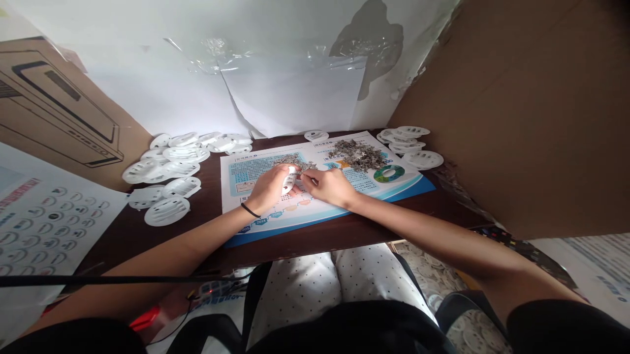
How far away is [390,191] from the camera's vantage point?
1.042 ft

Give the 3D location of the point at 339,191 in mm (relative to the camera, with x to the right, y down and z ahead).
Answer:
(40, 29, 256)

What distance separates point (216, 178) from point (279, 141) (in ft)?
0.73

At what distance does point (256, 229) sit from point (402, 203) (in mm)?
277

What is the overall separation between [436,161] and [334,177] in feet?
0.83

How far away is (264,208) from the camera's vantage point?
25.3 cm

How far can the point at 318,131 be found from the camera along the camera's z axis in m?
0.47

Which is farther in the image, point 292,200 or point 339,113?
point 339,113

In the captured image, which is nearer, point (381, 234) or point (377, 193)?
point (381, 234)

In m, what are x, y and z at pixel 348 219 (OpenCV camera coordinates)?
(0.062, 0.100, 0.284)

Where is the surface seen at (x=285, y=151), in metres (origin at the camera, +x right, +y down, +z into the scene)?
(-0.076, -0.092, 0.415)

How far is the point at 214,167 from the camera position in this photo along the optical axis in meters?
0.38

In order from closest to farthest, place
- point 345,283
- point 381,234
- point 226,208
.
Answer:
point 381,234 < point 226,208 < point 345,283

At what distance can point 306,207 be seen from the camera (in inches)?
11.66

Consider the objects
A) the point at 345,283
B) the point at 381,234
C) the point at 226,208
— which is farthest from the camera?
the point at 345,283

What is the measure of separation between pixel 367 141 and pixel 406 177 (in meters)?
0.17

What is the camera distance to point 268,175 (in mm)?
260

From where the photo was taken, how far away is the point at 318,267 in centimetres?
38.8

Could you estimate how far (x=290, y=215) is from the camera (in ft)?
0.93

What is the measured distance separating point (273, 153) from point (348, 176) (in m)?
0.21

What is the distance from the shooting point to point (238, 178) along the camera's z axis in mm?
349

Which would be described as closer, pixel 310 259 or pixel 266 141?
pixel 310 259

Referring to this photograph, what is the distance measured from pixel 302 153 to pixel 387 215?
0.900 feet
